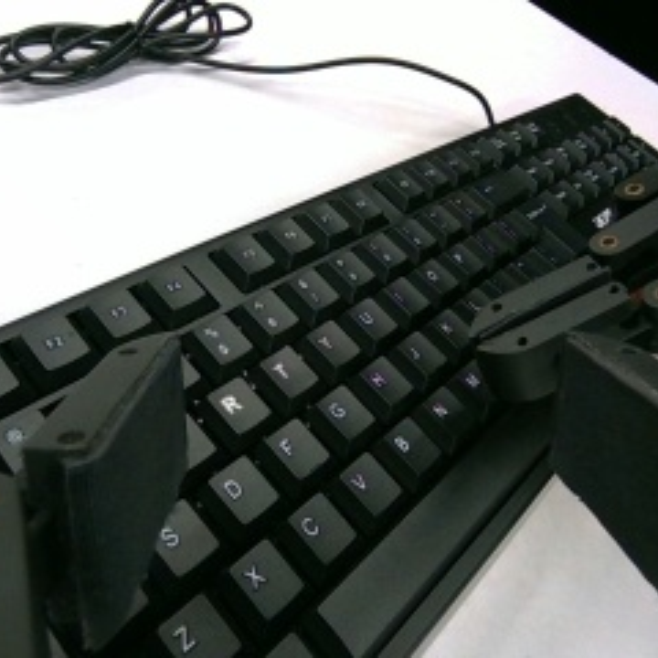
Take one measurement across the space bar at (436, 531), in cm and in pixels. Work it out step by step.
Physical size ≈ 1.6 cm
Edge pixels: (414, 510), (459, 554)
Apparent size = √((459 − 414)² + (554 − 510)²) = 63 px
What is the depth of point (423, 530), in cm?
15.6
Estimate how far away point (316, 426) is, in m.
0.17
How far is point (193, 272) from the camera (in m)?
0.19
